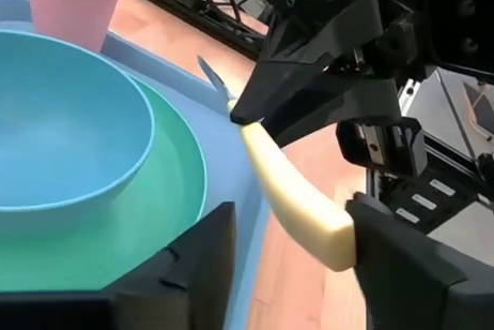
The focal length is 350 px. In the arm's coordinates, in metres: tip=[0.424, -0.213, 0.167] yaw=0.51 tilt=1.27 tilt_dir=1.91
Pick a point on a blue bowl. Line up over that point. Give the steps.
Blue bowl: at (32, 121)
Spot straight below the gripper: (287, 212)
Offset right in the image: about -0.128 m
Offset up in the image: about 0.144 m
Image right, in the arm's axes = (cos(yaw), sin(yaw)) = (cos(0.51), sin(0.51)) = (0.873, 0.488)
Image up, in the arm's axes = (-sin(yaw), cos(yaw)) = (-0.488, 0.873)
Move = offset right * image right + offset up * image up = -0.128 * (0.873, 0.488) + 0.144 * (-0.488, 0.873) = (-0.182, 0.063) m
New position = tip + move = (0.424, -0.213) + (-0.182, 0.063) = (0.242, -0.150) m
Length of the move = sqrt((-0.182)^2 + 0.063^2) = 0.193 m
Lined up already (within 0.02 m)? 0.193 >= 0.02, so no
